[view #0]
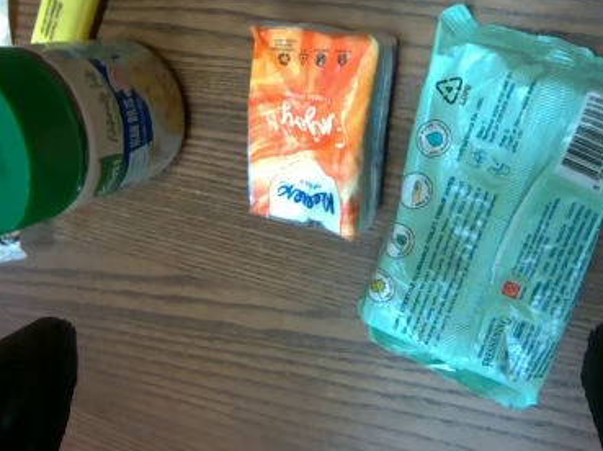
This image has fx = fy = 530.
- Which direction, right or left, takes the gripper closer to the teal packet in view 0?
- Right.
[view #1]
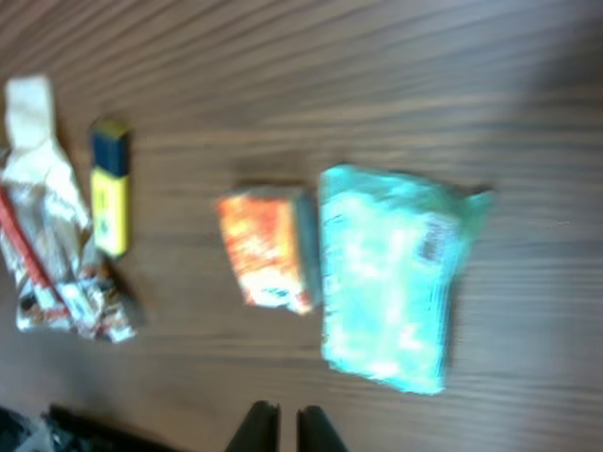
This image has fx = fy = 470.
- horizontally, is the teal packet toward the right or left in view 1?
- Right.
